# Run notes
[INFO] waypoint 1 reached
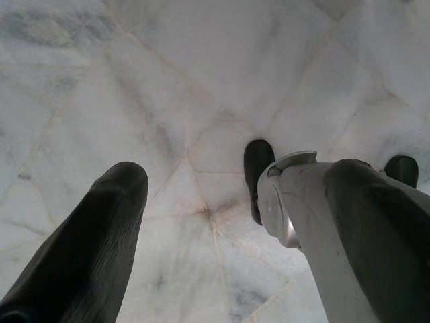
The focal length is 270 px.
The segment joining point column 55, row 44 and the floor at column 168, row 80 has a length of 268mm.
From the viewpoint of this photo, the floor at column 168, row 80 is 597mm away.
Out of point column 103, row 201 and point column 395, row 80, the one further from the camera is point column 395, row 80.
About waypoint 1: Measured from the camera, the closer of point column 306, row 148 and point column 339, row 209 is point column 339, row 209.
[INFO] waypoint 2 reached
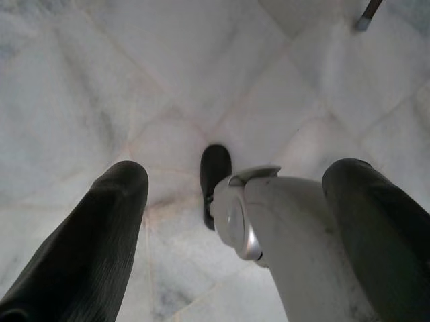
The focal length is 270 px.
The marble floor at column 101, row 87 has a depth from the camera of 581mm.
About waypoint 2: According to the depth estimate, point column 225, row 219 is 293mm from the camera.
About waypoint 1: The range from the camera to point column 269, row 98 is 593mm.
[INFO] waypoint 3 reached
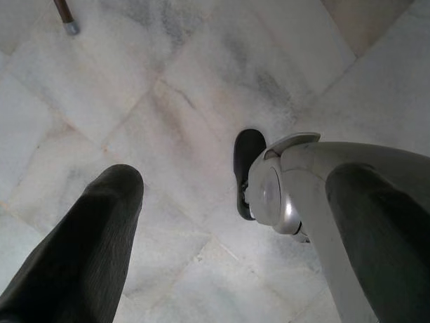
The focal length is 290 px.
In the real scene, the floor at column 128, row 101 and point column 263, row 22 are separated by 325mm, point to point.
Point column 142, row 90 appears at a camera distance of 597mm.
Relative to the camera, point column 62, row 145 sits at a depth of 610mm.
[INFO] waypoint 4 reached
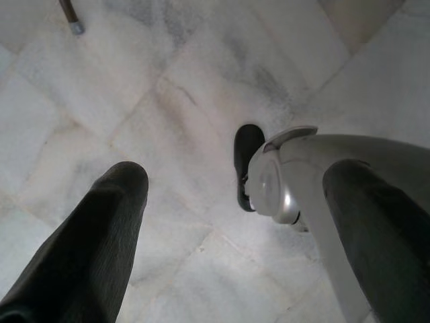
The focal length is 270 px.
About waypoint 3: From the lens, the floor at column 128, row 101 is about 599mm away.
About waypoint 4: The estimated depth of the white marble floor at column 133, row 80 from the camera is 593mm.
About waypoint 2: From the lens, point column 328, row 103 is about 613mm away.
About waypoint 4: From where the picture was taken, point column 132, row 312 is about 658mm away.
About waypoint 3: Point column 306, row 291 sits 635mm from the camera.
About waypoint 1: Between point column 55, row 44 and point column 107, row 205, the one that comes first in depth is point column 107, row 205.
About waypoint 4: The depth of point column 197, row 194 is 618mm.
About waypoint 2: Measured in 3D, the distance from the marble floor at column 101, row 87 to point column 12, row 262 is 443mm.
